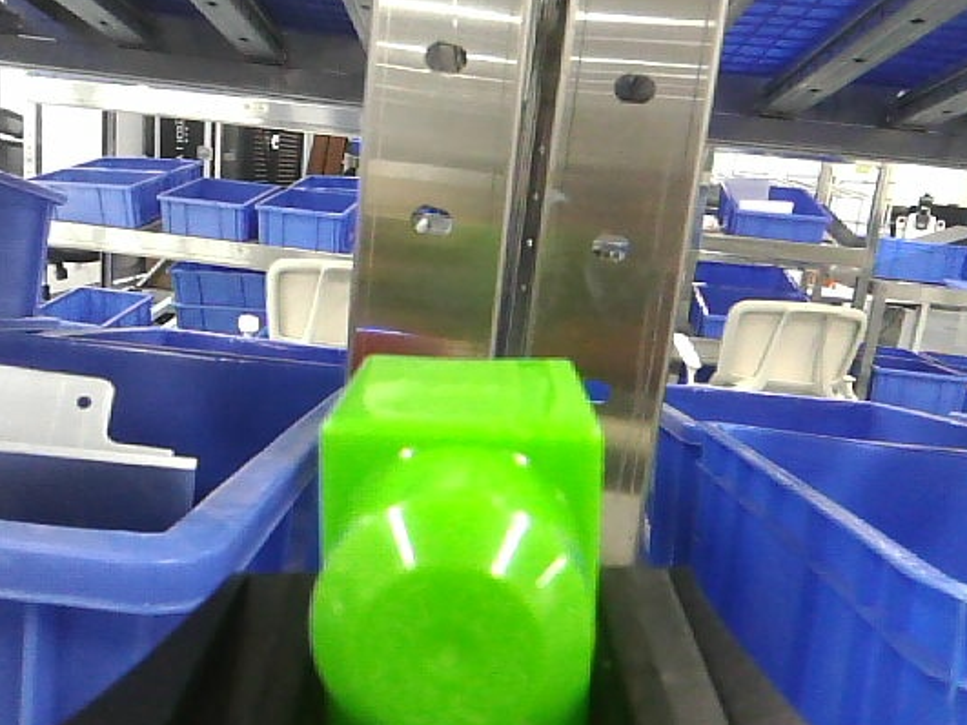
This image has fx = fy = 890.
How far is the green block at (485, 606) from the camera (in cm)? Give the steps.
Actual size ≈ 2.9 cm
Endpoints: (313, 598), (596, 612)
Size in pixels = √((596 - 313)² + (612 - 598)²) = 283 px
Distance = focal length · actual size / size in pixels = 890 · 2.9 / 283 = 9.1 cm
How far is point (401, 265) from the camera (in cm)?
26.6
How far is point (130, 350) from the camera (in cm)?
67.0
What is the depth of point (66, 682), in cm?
21.3
